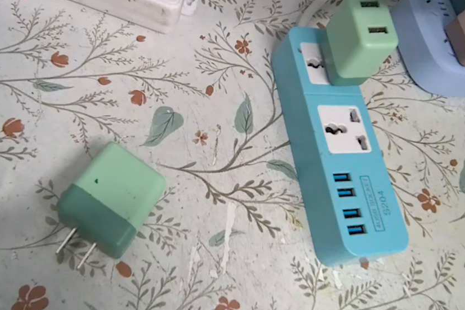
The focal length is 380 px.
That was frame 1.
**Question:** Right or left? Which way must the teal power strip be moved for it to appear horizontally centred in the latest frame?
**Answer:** left

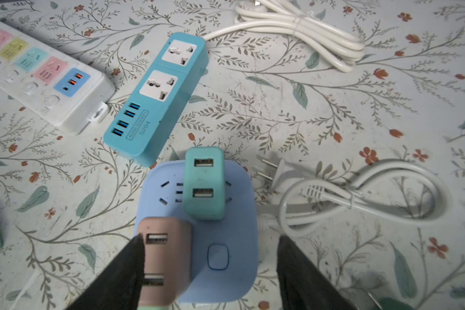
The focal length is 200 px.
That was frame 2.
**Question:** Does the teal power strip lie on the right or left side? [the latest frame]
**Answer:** left

